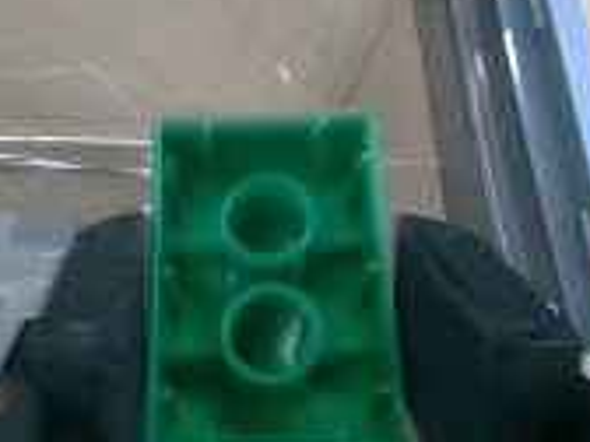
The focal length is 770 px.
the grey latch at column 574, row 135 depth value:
15.1 cm.
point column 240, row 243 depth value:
10.2 cm.
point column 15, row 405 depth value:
6.5 cm.
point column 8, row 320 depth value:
23.6 cm.
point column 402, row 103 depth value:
17.7 cm.
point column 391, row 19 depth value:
18.5 cm.
